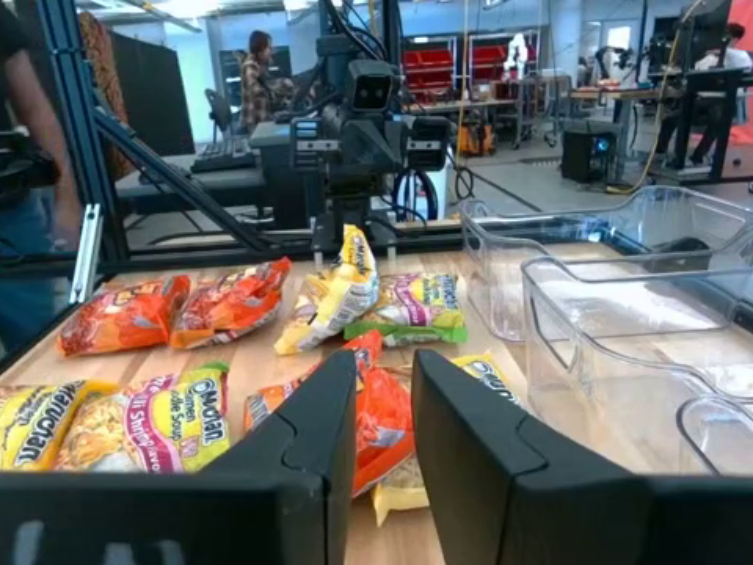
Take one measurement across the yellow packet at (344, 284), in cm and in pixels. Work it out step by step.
Actual size ≈ 13.0 cm
Opposite edges: (295, 352), (371, 248)
Size in the image = √((371 − 295)² + (352 − 248)²) = 129 px
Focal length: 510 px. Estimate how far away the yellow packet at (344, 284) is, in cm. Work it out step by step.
Distance from the camera = focal length × actual size / size in the image = 510 × 13.0 / 129 = 51.4 cm
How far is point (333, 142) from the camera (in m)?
0.565
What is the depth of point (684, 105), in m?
4.172
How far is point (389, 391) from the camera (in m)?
0.309
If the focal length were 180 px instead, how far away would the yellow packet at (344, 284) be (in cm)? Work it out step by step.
Distance from the camera = focal length × actual size / size in the image = 180 × 13.0 / 129 = 18.1 cm
